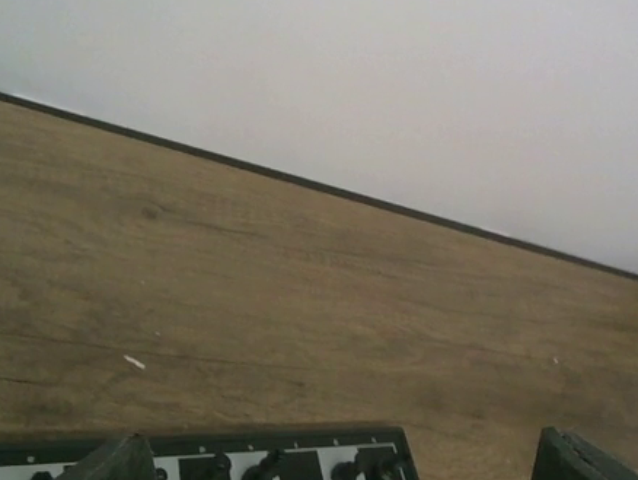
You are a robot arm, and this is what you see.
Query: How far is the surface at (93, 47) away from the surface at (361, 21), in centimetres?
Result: 24 cm or so.
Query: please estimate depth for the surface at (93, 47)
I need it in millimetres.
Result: The surface at (93, 47) sits about 512 mm away.
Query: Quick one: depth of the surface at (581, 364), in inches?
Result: Roughly 24 in from the viewpoint.
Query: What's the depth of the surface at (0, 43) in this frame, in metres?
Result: Somewhere near 0.50 m.
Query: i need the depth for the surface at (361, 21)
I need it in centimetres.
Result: 52 cm from the camera.
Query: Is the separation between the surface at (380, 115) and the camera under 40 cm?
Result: Nope
